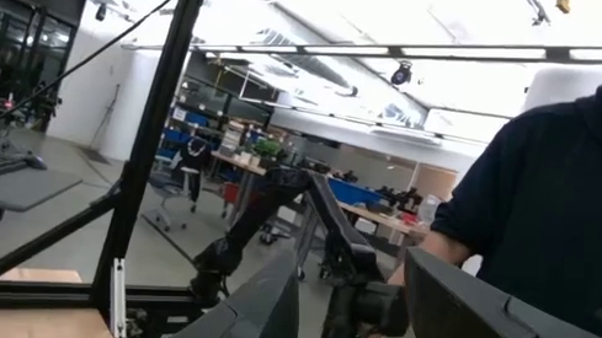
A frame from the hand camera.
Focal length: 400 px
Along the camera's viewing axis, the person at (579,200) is 0.56 m out.
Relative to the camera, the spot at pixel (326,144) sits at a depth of 5.74 m.
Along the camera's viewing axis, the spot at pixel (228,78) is 5.56 m out.
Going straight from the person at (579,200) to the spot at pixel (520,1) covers 3.18 m.
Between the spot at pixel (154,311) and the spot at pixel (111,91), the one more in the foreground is the spot at pixel (154,311).
